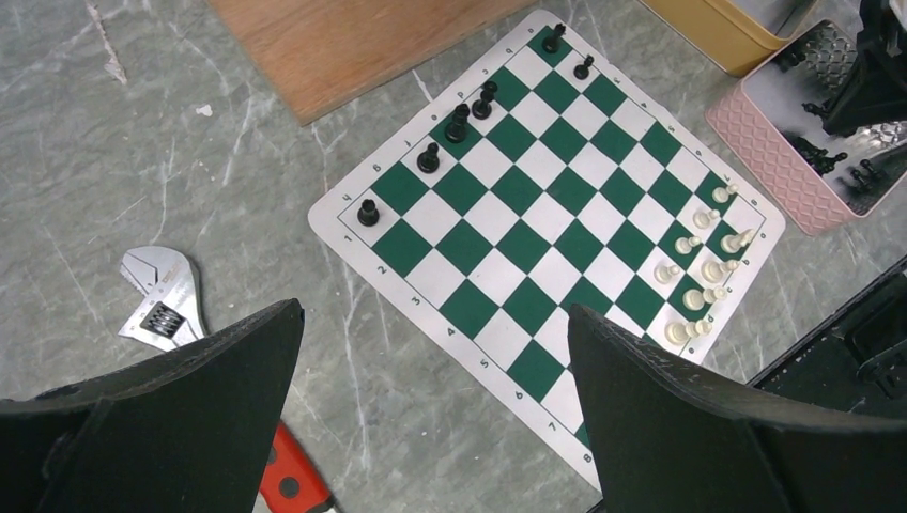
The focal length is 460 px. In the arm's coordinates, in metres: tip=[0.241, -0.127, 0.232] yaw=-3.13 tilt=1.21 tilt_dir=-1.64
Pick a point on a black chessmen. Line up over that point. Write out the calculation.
Black chessmen: pixel (455, 130)
Where the gripper would land: (389, 369)
Gap right in the image: about 0.045 m
Gap up in the image: about 0.202 m
Image right, in the arm's axes = (cos(yaw), sin(yaw)) = (cos(-3.13), sin(-3.13)) = (-1.000, -0.012)
Image up, in the arm's axes = (-sin(yaw), cos(yaw)) = (0.012, -1.000)
Move = gap right * image right + gap up * image up = 0.045 * (-1.000, -0.012) + 0.202 * (0.012, -1.000) = (-0.043, -0.203) m
New position = tip + move = (0.241, -0.127) + (-0.043, -0.203) = (0.198, -0.330) m
Distance to move = sqrt((-0.043)^2 + (-0.203)^2) = 0.208 m
Lined up already (within 0.02 m)? 0.208 >= 0.02, so no
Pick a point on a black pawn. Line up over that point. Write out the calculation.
Black pawn: pixel (489, 88)
Where the gripper would land: (389, 369)
Gap right in the image: about 0.070 m
Gap up in the image: about 0.231 m
Image right, in the arm's axes = (cos(yaw), sin(yaw)) = (cos(-3.13), sin(-3.13)) = (-1.000, -0.012)
Image up, in the arm's axes = (-sin(yaw), cos(yaw)) = (0.012, -1.000)
Move = gap right * image right + gap up * image up = 0.070 * (-1.000, -0.012) + 0.231 * (0.012, -1.000) = (-0.067, -0.232) m
New position = tip + move = (0.241, -0.127) + (-0.067, -0.232) = (0.174, -0.359) m
Distance to move = sqrt((-0.067)^2 + (-0.232)^2) = 0.241 m
Lined up already (within 0.02 m)? 0.241 >= 0.02, so no
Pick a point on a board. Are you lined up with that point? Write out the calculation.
Board: pixel (537, 229)
Where the gripper would land: (389, 369)
Gap right in the image: about 0.122 m
Gap up in the image: about 0.123 m
Image right, in the arm's axes = (cos(yaw), sin(yaw)) = (cos(-3.13), sin(-3.13)) = (-1.000, -0.012)
Image up, in the arm's axes = (-sin(yaw), cos(yaw)) = (0.012, -1.000)
Move = gap right * image right + gap up * image up = 0.122 * (-1.000, -0.012) + 0.123 * (0.012, -1.000) = (-0.121, -0.124) m
New position = tip + move = (0.241, -0.127) + (-0.121, -0.124) = (0.120, -0.251) m
Distance to move = sqrt((-0.121)^2 + (-0.124)^2) = 0.173 m
Lined up (within 0.02 m)? 0.173 >= 0.02, so no
